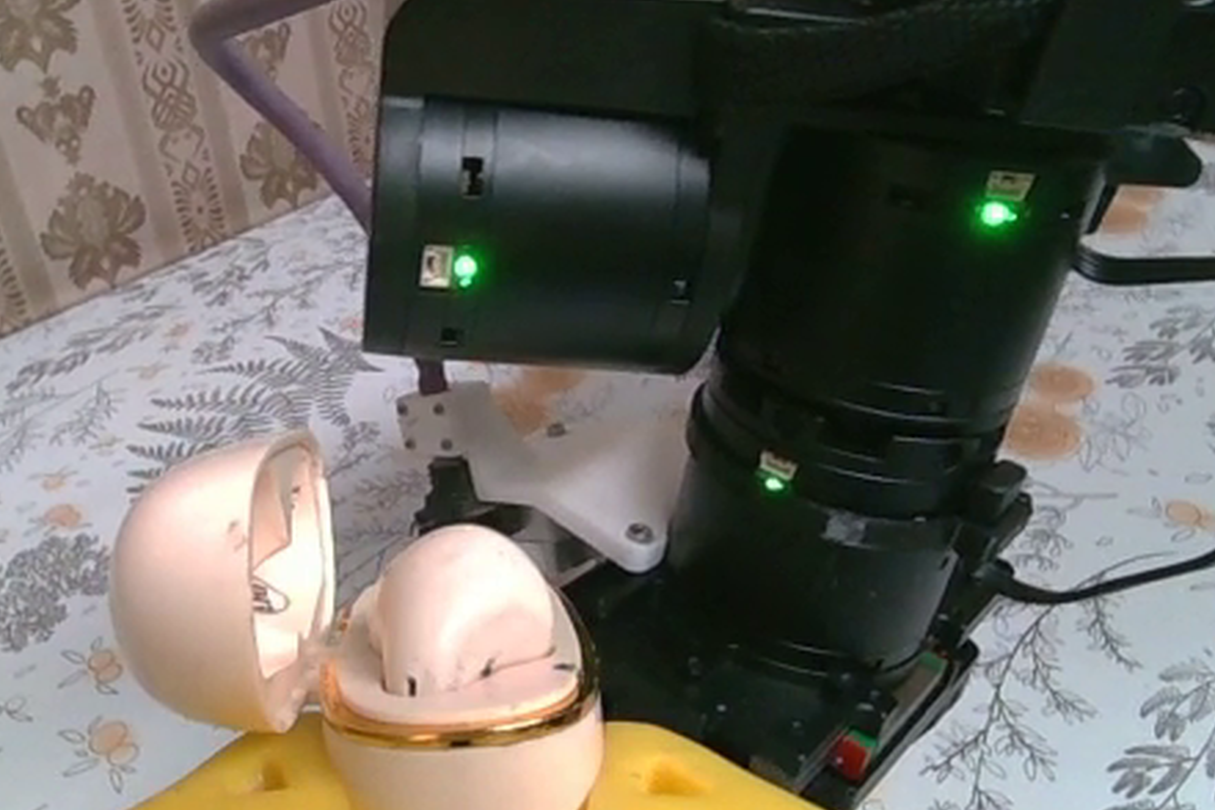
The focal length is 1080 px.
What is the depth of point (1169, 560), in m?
0.37
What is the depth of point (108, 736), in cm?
35.7
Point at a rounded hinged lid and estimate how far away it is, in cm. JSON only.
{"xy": [224, 571], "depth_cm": 7.7}
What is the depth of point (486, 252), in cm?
16.8
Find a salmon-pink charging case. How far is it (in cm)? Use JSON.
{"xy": [455, 690], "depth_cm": 7.8}
